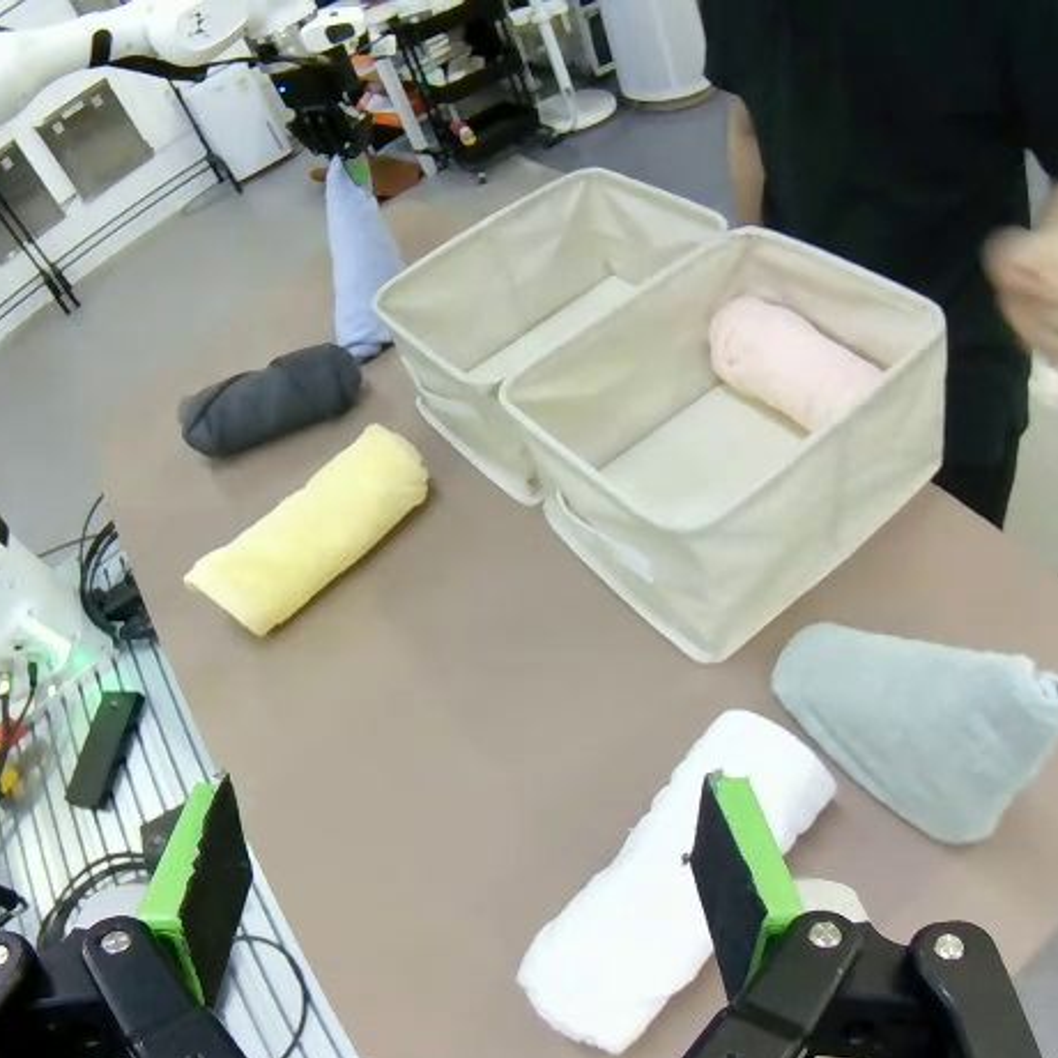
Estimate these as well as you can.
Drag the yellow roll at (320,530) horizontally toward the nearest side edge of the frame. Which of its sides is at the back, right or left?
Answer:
right
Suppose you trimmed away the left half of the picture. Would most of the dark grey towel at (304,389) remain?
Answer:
no
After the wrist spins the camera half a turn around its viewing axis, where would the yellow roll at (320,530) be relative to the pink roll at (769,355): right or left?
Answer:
right
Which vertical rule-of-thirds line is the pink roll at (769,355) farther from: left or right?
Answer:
left
